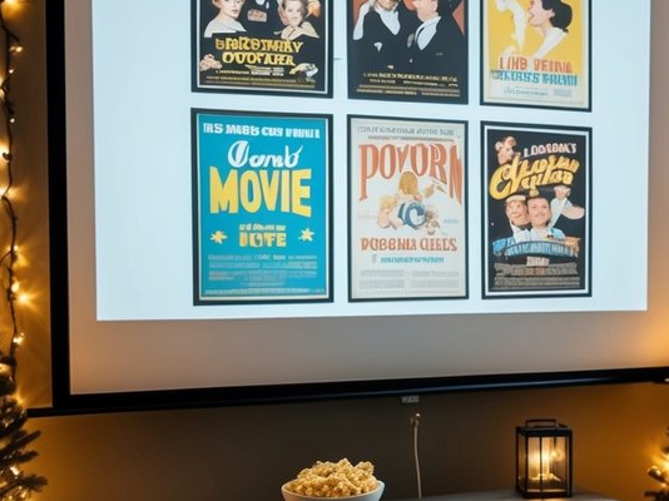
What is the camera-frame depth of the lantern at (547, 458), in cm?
422.3
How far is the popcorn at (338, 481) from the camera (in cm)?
380.7
